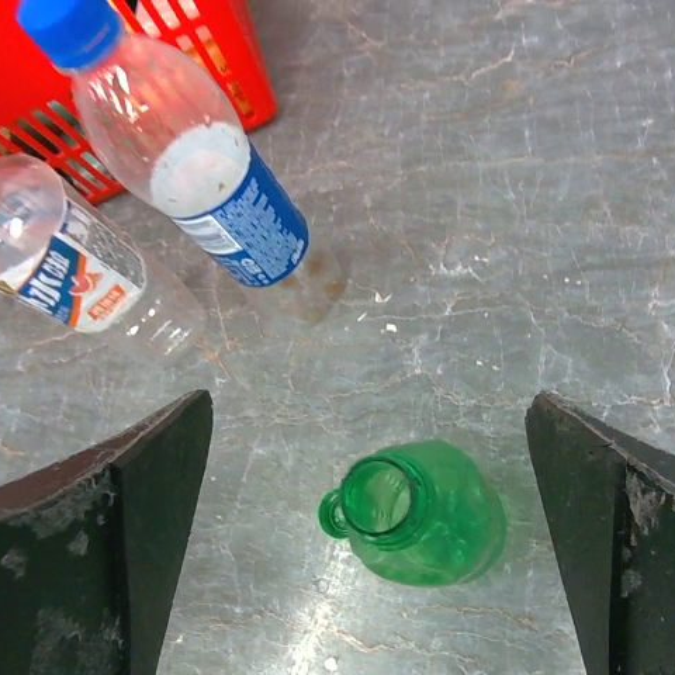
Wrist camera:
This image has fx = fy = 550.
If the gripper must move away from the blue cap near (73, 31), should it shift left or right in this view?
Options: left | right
right
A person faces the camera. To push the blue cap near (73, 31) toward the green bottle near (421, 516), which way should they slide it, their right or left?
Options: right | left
left
